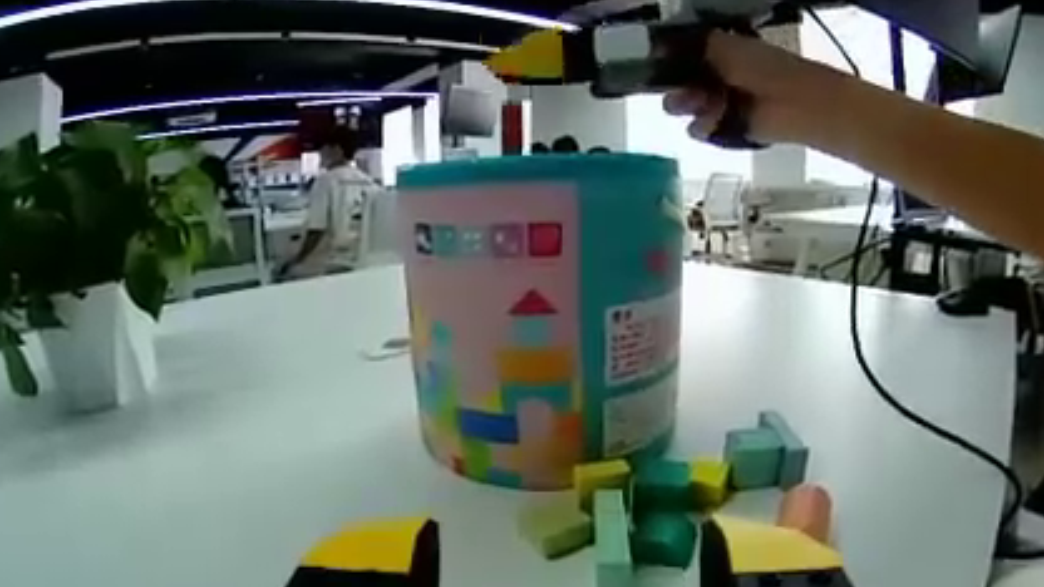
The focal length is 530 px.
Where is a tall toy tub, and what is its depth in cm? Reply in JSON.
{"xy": [540, 259], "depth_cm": 28.7}
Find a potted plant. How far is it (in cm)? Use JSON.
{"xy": [134, 224], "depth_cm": 38.6}
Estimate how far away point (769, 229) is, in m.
4.42
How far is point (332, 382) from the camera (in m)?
0.51
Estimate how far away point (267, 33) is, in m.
4.51
